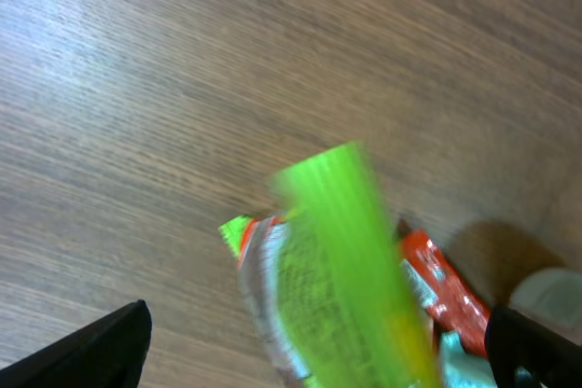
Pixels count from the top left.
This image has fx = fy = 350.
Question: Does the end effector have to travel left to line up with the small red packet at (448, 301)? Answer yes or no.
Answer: no

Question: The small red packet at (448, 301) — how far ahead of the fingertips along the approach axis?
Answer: about 9.0 centimetres

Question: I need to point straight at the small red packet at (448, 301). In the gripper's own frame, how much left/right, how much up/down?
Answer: 7.7 centimetres to the right / 7.2 centimetres down

